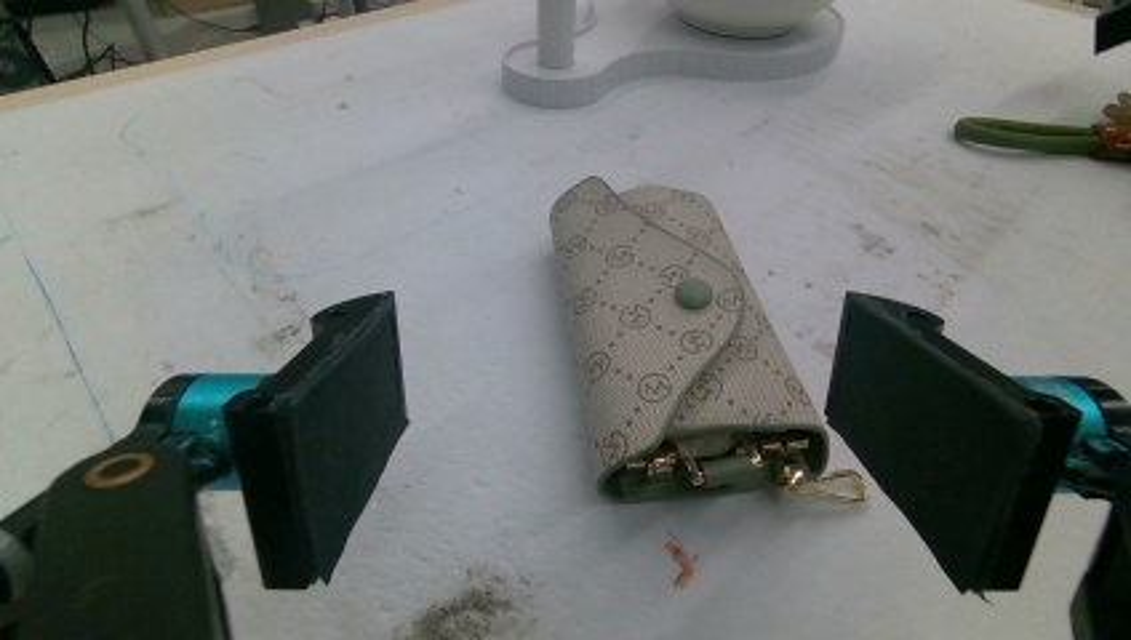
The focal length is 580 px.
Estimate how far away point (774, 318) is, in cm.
19.9
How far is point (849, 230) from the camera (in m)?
0.239
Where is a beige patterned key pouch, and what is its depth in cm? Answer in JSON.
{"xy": [700, 414], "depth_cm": 14.1}
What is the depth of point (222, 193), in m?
0.239
